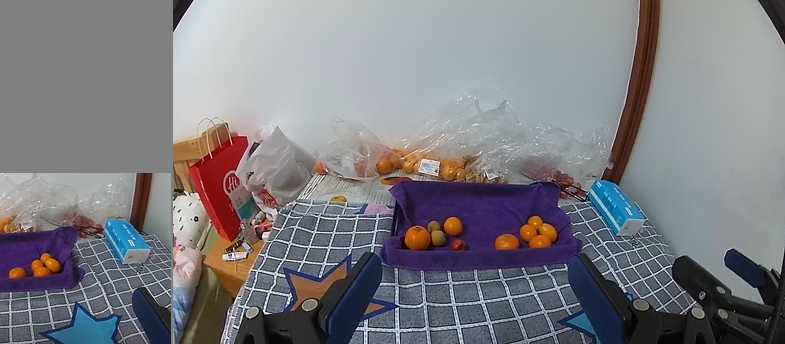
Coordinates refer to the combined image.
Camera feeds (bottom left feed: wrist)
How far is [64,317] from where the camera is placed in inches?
13.44

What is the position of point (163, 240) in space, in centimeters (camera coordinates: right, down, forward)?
(32.2, -6.7, 64.5)

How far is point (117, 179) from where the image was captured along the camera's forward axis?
2.221ft

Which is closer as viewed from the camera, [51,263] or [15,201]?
[51,263]

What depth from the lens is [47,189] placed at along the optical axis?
1.937 feet

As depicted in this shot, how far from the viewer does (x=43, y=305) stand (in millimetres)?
358

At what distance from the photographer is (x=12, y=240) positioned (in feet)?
1.681

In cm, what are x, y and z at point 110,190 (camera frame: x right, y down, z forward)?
(10.0, -25.6, 61.5)

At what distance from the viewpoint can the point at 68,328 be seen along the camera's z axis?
31.9cm

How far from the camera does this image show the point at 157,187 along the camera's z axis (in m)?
0.624

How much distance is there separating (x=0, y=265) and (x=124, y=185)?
597mm

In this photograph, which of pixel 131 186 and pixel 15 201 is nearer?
pixel 15 201

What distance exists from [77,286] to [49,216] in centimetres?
27.7

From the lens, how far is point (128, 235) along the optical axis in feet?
1.618

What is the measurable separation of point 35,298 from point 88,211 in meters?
0.404

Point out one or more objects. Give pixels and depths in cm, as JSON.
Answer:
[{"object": "purple towel", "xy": [15, 244], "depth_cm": 51.3}, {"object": "blue tissue pack", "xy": [126, 241], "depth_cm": 47.2}]

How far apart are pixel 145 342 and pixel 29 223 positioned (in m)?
0.505
